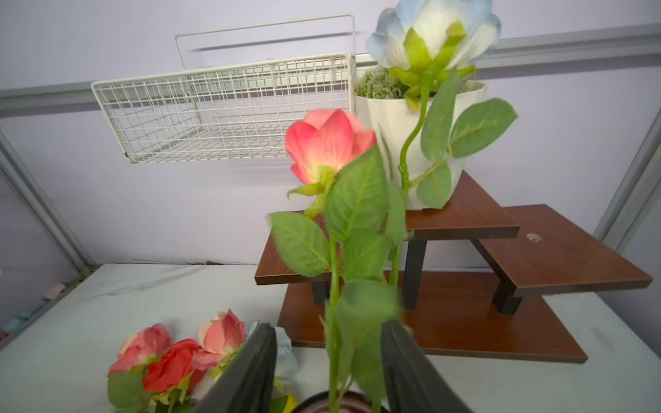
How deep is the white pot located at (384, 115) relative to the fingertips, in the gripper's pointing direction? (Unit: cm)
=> Approx. 18 cm
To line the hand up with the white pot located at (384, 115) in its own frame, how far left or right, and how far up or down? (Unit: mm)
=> Right: 55 mm / up: 57 mm
